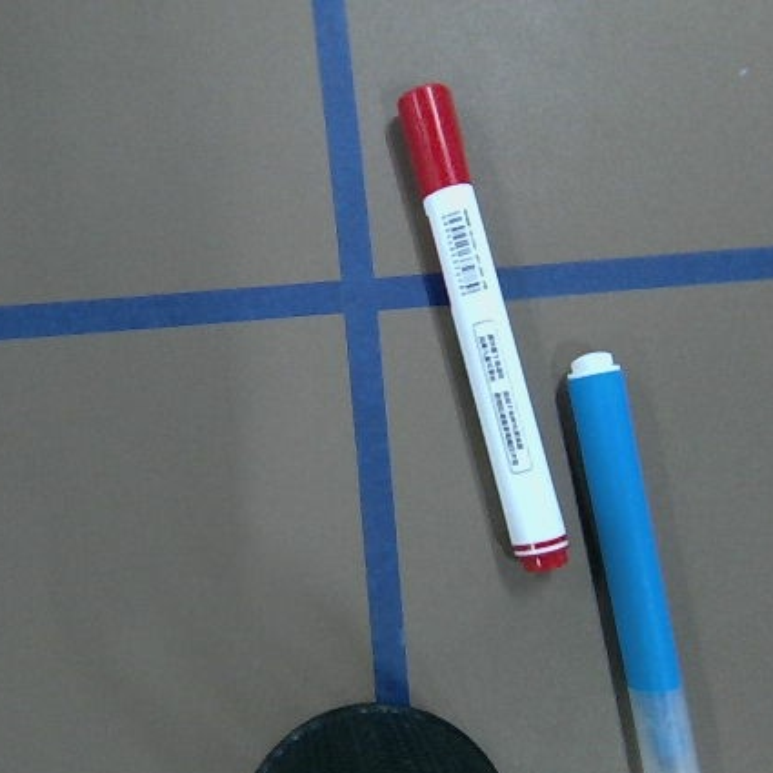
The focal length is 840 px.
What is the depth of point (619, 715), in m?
0.25
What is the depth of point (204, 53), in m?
0.25
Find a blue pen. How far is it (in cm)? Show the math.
Position in the image: (599, 401)
Edge pixels: (610, 589), (660, 579)
Size in the image = sqrt((660 - 610)^2 + (589 - 579)^2) = 51 px
True size ≈ 1.4 cm
Depth = focal length * true size / size in the image = 840 * 1.4 / 51 = 23.1 cm
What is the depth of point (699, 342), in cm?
25.4
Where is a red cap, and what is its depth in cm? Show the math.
Position in the image: (430, 122)
Edge pixels: (420, 85), (447, 185)
Size in the image = sqrt((447 - 420)^2 + (185 - 85)^2) = 104 px
True size ≈ 3.0 cm
Depth = focal length * true size / size in the image = 840 * 3.0 / 104 = 24.2 cm
